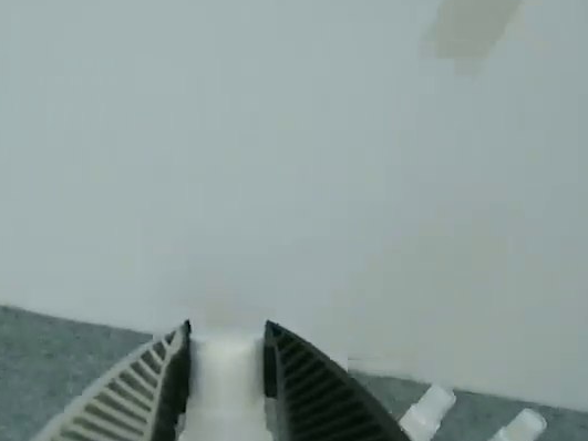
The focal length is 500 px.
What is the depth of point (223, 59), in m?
0.397
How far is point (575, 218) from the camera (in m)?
0.498
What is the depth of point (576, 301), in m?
0.561
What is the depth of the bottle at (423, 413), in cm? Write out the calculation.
True span ≈ 2.2 cm
Edge pixels: (411, 407), (440, 423)
Apparent span = sqrt((440 - 411)^2 + (423 - 407)^2) = 33 px
Distance = focal length * true span / apparent span = 500 * 2.2 / 33 = 33.3 cm
